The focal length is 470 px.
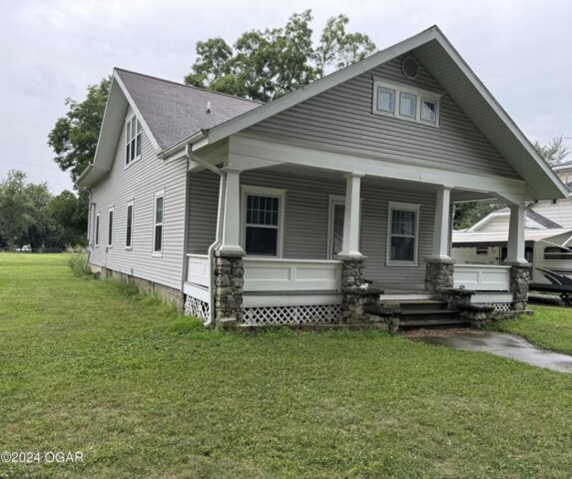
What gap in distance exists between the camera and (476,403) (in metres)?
4.71

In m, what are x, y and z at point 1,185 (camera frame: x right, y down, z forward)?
(-44.79, -8.55, 73.69)

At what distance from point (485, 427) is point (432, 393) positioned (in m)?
0.92

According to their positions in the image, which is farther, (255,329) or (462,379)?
(255,329)

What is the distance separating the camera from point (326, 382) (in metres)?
5.24

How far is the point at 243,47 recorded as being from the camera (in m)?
30.2

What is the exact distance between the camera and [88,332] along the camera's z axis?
763 cm

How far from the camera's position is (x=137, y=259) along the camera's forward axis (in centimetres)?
1334

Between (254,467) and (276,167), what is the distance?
7067 millimetres

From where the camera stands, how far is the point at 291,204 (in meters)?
10.9

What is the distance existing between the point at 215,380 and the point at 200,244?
4.83 m

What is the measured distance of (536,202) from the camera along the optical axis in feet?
39.3

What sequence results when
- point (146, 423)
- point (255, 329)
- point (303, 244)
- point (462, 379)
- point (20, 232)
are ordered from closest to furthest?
point (146, 423) → point (462, 379) → point (255, 329) → point (303, 244) → point (20, 232)

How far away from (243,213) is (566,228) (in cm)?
1504

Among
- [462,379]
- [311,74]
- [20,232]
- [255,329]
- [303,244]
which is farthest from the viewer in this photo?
[20,232]

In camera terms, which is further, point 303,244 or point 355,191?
point 303,244

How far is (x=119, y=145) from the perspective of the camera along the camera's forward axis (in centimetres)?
1616

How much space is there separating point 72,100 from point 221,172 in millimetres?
25823

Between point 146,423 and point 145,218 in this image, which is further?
point 145,218

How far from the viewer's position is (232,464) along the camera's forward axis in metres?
3.24

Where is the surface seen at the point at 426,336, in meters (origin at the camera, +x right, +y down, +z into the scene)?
(2.57, 1.78, 8.55)

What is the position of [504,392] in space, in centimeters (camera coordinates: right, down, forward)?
(239, 167, 512)

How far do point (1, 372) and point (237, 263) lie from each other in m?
3.72
